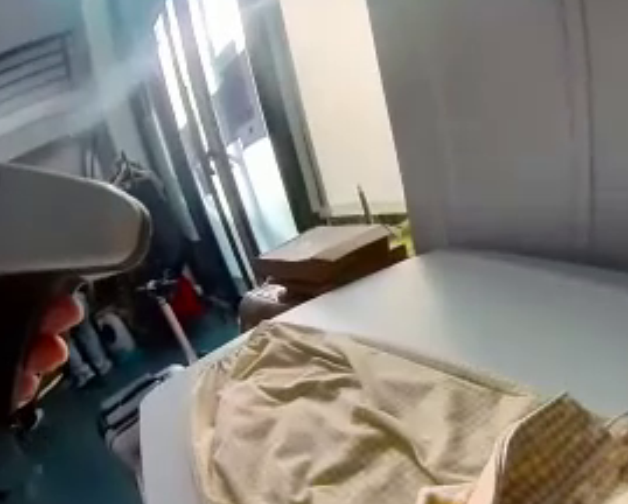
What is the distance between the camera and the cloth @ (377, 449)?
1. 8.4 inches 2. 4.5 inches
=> 1
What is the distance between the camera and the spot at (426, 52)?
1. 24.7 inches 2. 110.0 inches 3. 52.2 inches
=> 1
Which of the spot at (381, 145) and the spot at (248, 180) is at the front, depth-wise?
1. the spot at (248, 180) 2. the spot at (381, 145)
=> 2
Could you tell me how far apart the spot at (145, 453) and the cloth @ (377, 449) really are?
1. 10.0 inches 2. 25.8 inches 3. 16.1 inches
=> 1
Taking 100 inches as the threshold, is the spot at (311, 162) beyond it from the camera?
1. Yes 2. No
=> 2
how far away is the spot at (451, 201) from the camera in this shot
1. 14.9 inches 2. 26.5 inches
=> 2
